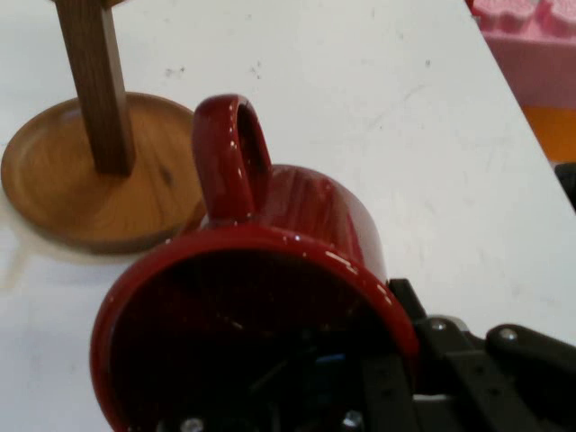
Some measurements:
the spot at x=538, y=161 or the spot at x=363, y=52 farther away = the spot at x=363, y=52
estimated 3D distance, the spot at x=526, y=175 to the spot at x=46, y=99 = 39 centimetres
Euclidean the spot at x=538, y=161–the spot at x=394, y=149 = 12 centimetres
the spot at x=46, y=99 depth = 45 centimetres
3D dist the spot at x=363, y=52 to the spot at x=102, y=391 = 45 centimetres
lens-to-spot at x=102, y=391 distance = 15 centimetres
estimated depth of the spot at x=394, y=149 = 44 centimetres
